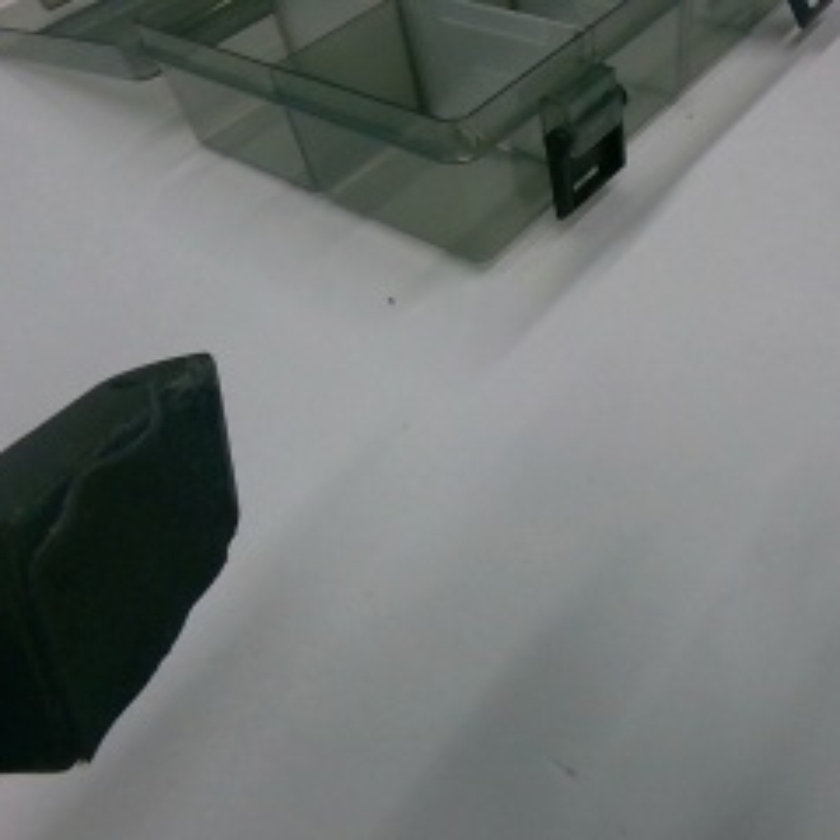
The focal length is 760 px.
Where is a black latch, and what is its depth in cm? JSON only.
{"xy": [582, 110], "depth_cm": 18.2}
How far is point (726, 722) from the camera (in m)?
0.122
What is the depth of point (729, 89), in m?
0.240
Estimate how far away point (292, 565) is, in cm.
14.8
